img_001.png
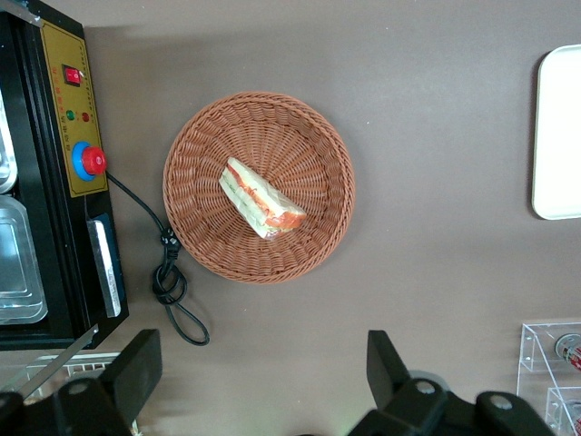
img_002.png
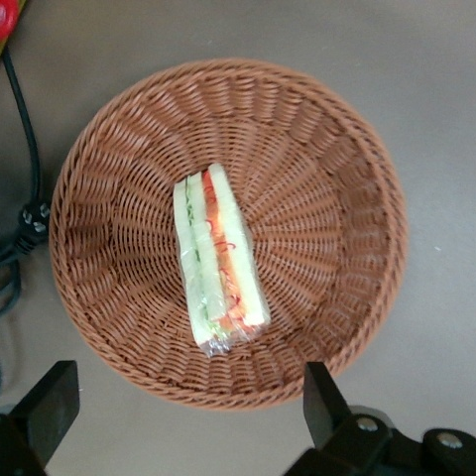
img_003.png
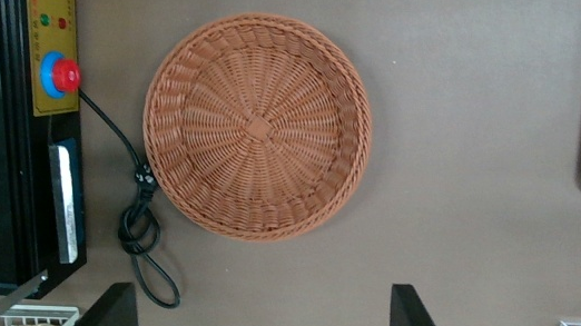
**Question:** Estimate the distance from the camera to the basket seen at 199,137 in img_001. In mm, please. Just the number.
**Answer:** 541

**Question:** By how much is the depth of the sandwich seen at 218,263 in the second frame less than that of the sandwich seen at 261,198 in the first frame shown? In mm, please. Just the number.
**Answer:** 215

